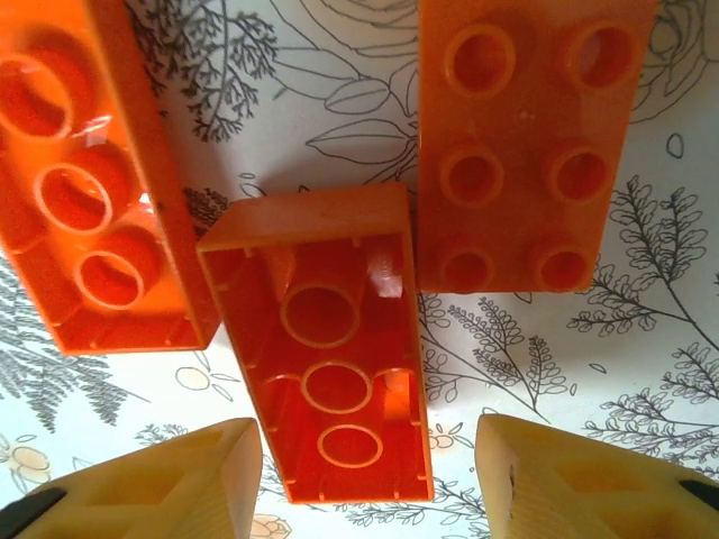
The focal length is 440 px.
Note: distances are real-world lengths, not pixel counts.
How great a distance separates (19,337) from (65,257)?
0.039 m

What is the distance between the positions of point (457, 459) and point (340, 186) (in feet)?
0.270

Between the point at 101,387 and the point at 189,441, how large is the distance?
50 millimetres

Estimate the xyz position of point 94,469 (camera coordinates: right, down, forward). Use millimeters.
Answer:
(-43, 32, 69)

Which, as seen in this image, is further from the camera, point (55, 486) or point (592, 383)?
point (592, 383)

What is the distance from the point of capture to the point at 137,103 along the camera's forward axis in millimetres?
67

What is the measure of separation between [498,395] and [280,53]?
88 mm

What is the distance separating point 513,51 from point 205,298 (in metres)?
0.067

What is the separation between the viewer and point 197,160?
0.267 ft

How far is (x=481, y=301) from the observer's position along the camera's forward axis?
0.306 ft

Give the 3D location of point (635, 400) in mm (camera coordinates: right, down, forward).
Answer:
(66, 32, 105)

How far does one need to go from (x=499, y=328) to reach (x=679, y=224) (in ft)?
0.130

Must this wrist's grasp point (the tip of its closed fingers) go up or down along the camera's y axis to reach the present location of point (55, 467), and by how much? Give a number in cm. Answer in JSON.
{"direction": "down", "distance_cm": 2.5}

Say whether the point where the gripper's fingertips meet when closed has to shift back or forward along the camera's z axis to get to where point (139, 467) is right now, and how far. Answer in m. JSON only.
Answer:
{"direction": "back", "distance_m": 0.023}

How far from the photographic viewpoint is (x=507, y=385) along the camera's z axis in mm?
105

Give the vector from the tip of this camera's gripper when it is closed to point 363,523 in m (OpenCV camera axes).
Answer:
(-0.001, 0.044, 0.044)

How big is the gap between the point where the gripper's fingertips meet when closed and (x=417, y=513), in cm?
5.7

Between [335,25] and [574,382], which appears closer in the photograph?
[335,25]

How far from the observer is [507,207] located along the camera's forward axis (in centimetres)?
7.1

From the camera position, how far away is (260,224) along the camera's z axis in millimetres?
69

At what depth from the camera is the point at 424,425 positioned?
0.267 feet

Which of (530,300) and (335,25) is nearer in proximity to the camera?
(335,25)

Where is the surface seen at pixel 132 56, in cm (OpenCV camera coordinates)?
(-3.5, -3.2, 6.6)

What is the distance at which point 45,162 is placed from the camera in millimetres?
75

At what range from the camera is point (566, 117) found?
64mm
